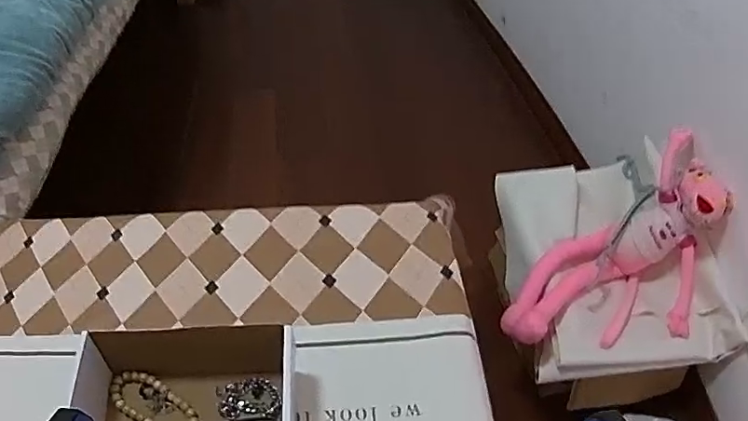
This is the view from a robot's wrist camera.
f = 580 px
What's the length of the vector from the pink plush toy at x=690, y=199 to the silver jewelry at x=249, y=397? 70.5 centimetres
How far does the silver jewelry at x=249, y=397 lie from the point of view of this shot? 49.1 centimetres
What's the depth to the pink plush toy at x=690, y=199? 75.8 centimetres
